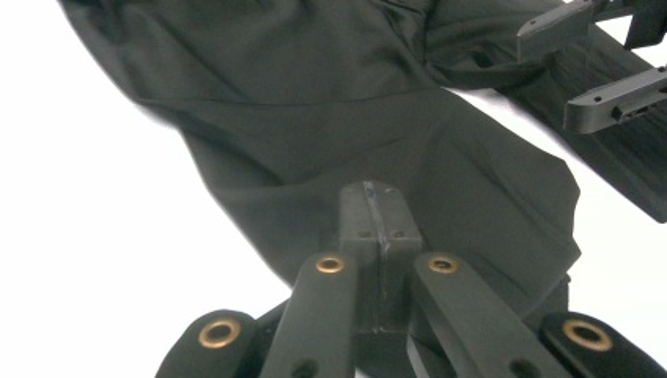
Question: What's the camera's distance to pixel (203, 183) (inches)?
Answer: 5.8 in from the camera.

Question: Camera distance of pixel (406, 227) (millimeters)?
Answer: Maybe 82 mm.

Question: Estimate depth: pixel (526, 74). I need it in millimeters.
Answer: The camera is 261 mm from pixel (526, 74).

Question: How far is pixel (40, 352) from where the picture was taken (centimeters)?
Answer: Somewhere near 11.1 cm.

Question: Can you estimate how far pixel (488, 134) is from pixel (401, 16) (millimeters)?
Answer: My estimate is 113 mm.

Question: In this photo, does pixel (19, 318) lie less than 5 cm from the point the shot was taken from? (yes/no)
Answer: No

